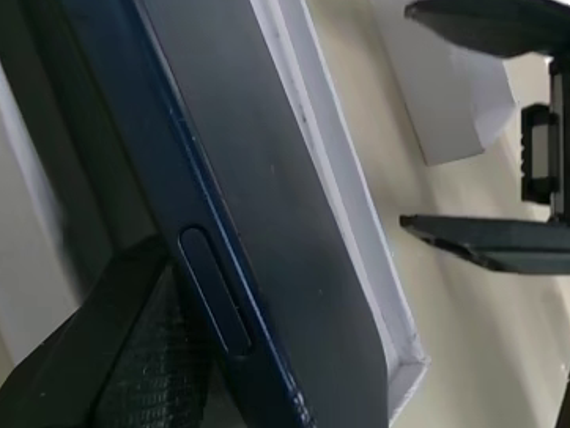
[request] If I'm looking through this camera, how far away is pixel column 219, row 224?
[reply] 7.7cm or so.
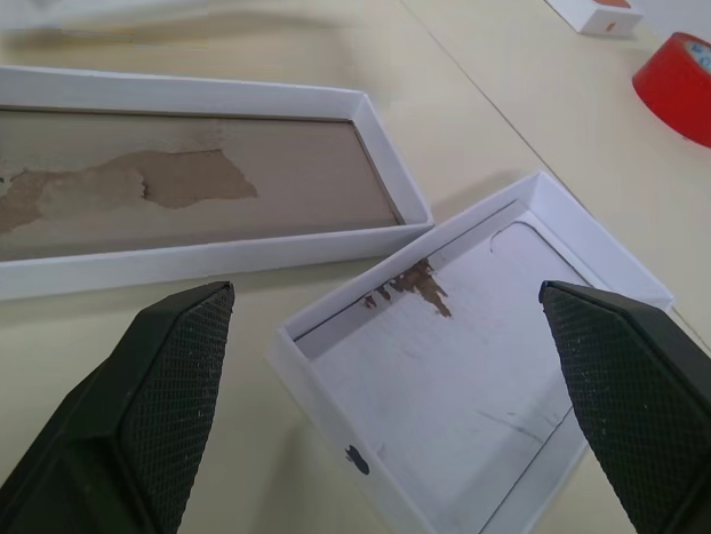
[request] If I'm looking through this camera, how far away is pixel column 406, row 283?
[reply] 21.5cm or so.
